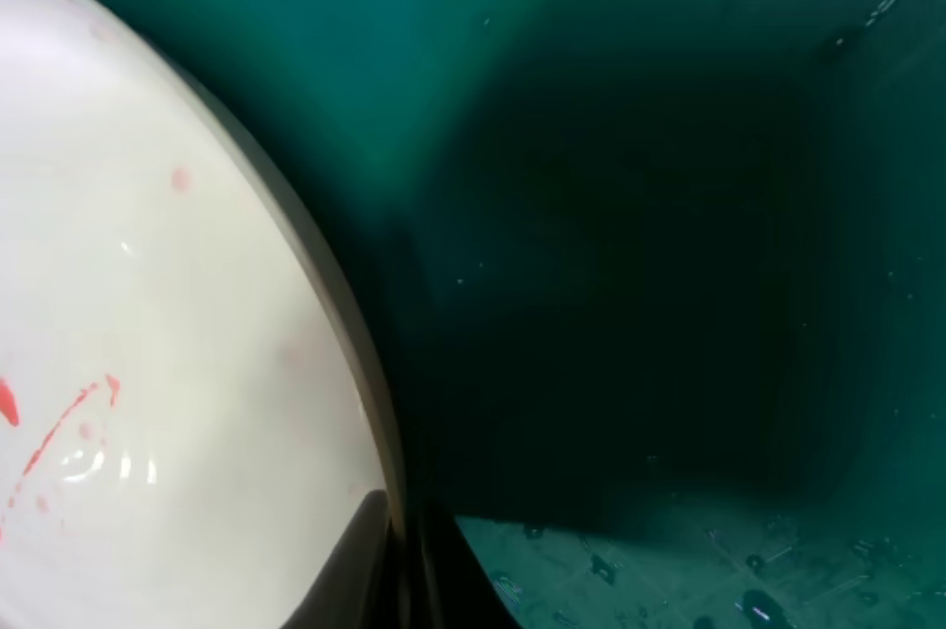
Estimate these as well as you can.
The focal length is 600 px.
1. Report the distance the white plate at [102, 468] lies ahead of the fingertips along the gripper's heading.
The white plate at [102, 468]: 2.3 cm.
2. Sideways distance, fingertips to the white plate at [102, 468]?
Close to 6.0 cm to the left.
